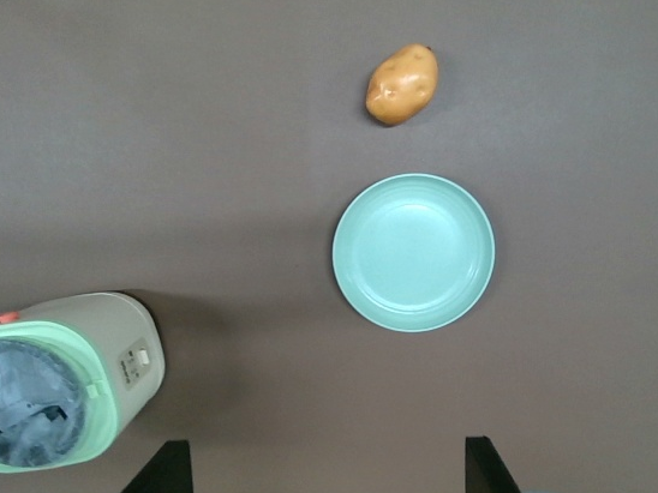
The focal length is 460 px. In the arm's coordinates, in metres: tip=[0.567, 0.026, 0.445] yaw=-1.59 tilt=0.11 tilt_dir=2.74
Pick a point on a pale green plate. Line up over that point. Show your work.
Pale green plate: pixel (416, 253)
Where the gripper would land: (369, 238)
Gap right in the image ≈ 0.058 m
Gap up in the image ≈ -0.021 m
Image right, in the arm's axes = (cos(yaw), sin(yaw)) = (cos(-1.59), sin(-1.59)) = (-0.019, -1.000)
Image up, in the arm's axes = (-sin(yaw), cos(yaw)) = (1.000, -0.019)
Move = gap right × image right + gap up × image up = 0.058 × (-0.019, -1.000) + (-0.021) × (1.000, -0.019) = (-0.022, -0.058) m
New position = tip + move = (0.567, 0.026) + (-0.022, -0.058) = (0.545, -0.032) m
Length of the move = √((-0.022)² + (-0.058)²) = 0.062 m
Lined up before moving (within 0.02 m)? 0.062 ≥ 0.02, so no
